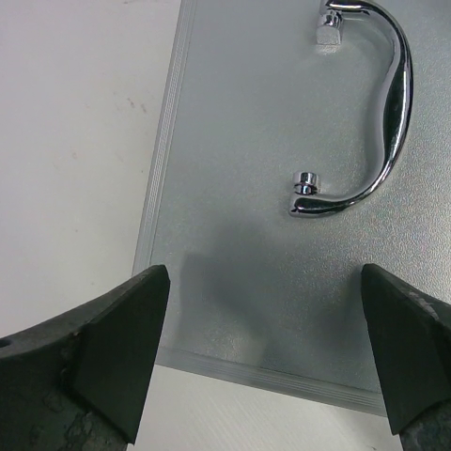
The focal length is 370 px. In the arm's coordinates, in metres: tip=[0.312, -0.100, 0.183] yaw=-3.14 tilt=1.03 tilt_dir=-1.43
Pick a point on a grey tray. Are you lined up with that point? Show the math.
Grey tray: at (261, 107)
Spot straight below the gripper: (266, 272)
Offset right in the picture ≈ -0.001 m
Offset up in the picture ≈ 0.072 m
Picture right, in the arm's axes = (cos(yaw), sin(yaw)) = (cos(-3.14), sin(-3.14)) = (-1.000, -0.002)
Picture up, in the arm's axes = (-sin(yaw), cos(yaw)) = (0.002, -1.000)
Move = offset right × picture right + offset up × picture up = -0.001 × (-1.000, -0.002) + 0.072 × (0.002, -1.000) = (0.001, -0.072) m
Goal = tip + move = (0.312, -0.100) + (0.001, -0.072) = (0.313, -0.172) m
Length of the move = √(0.001² + (-0.072)²) = 0.072 m
Lined up (within 0.02 m)? 0.072 ≥ 0.02, so no
